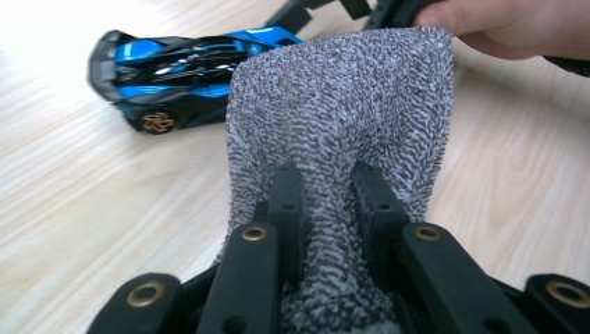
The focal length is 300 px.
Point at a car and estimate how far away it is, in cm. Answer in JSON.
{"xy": [163, 75], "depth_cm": 18.7}
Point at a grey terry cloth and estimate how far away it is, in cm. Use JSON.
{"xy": [341, 99], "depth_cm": 9.6}
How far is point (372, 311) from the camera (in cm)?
7.5
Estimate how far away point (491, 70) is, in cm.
26.5
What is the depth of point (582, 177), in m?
0.206
